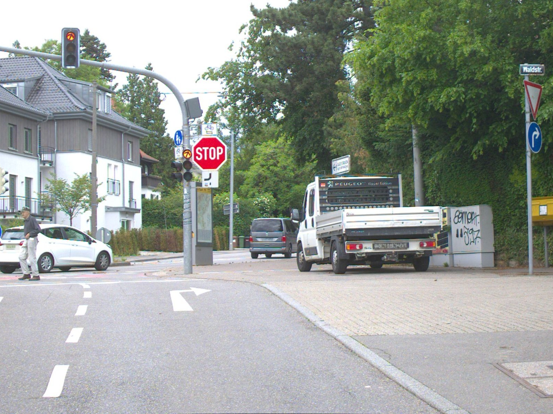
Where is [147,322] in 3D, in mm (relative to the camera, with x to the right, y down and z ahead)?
(-1492, 1326, 13683)

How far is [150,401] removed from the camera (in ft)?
28.2

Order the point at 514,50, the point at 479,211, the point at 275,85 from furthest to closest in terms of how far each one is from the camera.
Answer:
the point at 275,85 → the point at 479,211 → the point at 514,50

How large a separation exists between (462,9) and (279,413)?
64.9 feet

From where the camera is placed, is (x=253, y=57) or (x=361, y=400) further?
(x=253, y=57)

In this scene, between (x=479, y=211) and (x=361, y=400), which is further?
(x=479, y=211)

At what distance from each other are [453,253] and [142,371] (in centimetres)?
1899

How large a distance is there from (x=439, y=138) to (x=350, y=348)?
18.3 meters

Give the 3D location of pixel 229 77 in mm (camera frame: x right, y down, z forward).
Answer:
(-1642, -4517, 41457)

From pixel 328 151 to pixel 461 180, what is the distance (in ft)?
45.5

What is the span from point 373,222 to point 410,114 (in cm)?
295

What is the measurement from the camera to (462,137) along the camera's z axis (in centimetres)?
2763

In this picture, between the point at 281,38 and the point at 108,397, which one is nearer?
the point at 108,397

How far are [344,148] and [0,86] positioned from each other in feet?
127

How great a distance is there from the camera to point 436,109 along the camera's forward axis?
2538cm

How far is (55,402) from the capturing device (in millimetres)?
8454

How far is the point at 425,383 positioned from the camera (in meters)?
9.20

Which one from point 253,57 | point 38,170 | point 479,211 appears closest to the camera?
point 479,211

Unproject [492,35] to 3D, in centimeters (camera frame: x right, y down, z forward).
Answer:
(461, -364, 2528)

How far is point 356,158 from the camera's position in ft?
116

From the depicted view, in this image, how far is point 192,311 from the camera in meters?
15.1

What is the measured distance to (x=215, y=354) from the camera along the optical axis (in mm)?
10908

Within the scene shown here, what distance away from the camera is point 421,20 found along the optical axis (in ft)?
82.6
